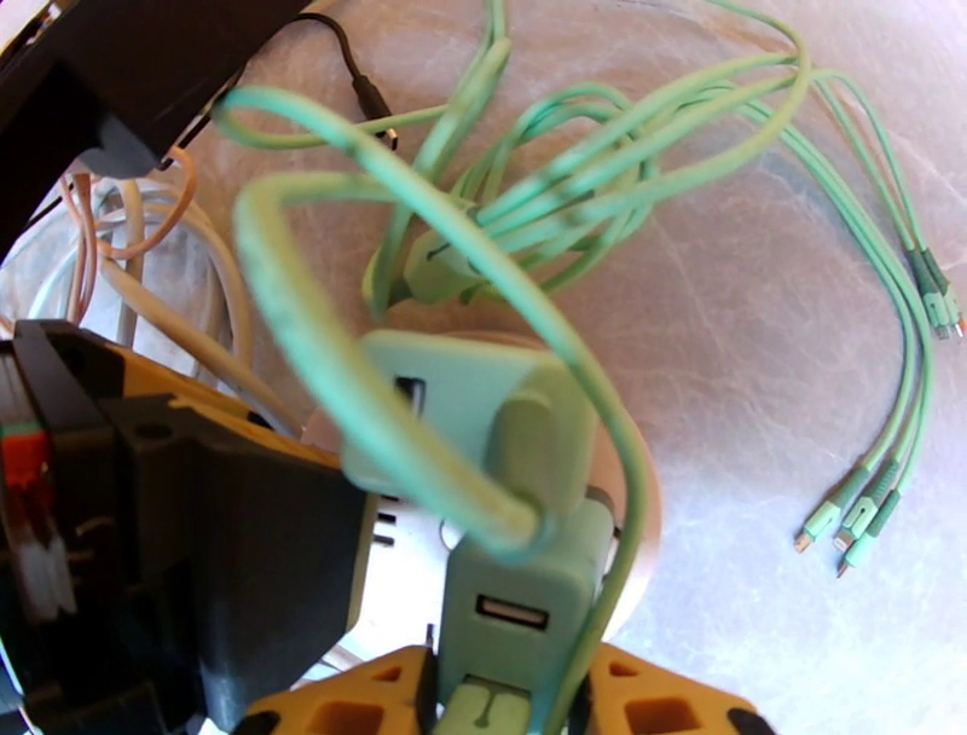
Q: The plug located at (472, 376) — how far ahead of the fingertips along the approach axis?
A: roughly 0.012 m
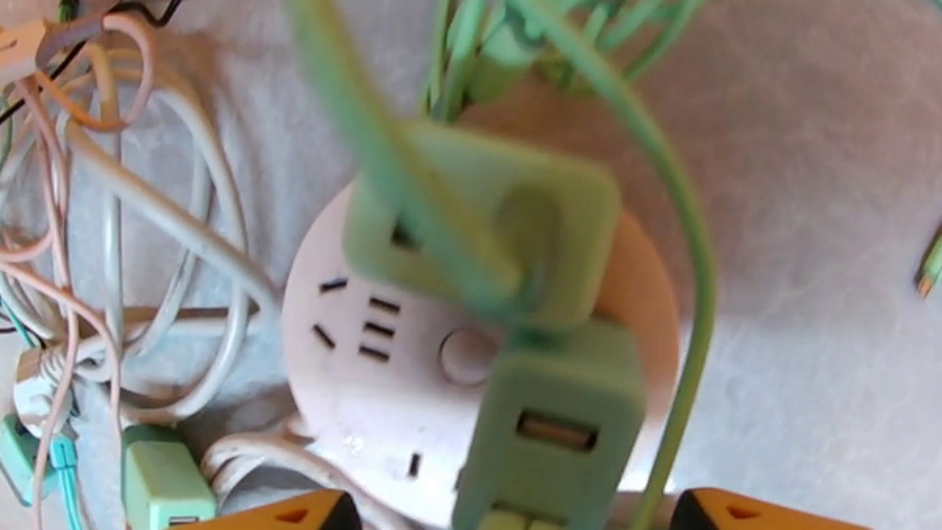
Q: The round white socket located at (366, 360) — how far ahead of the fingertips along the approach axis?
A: roughly 0.043 m
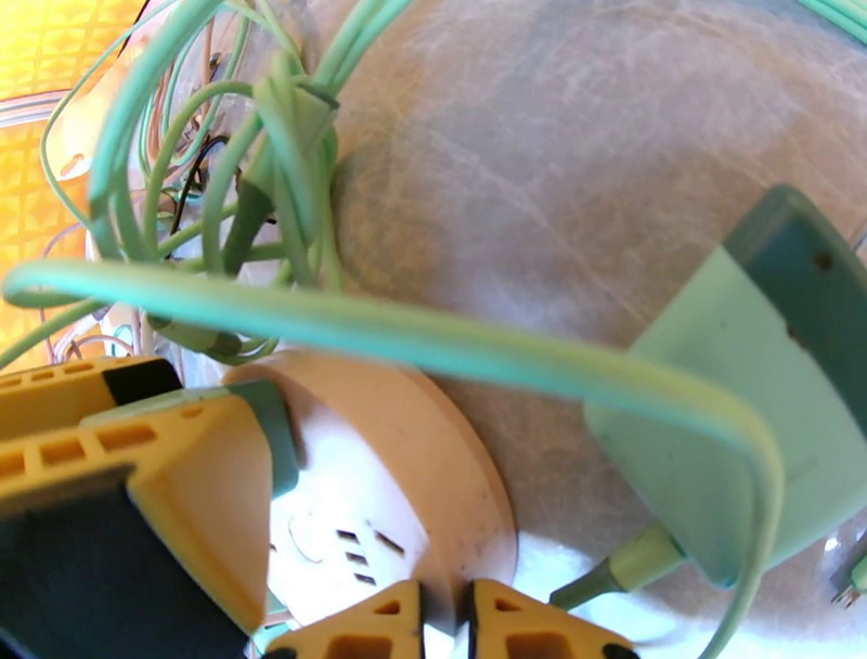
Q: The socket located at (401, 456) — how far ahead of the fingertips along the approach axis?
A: roughly 0.011 m
